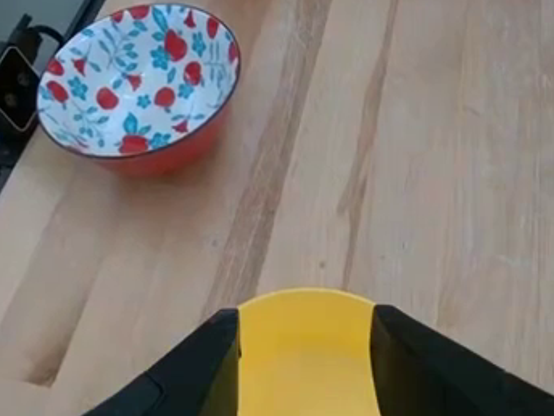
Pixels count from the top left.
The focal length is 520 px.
Which side of the image centre has room free of the red bowl at (139,81), left or right?
A. left B. right
Answer: B
Which half of the photo would you search to find the red bowl at (139,81), left or right?
A. left B. right
Answer: A
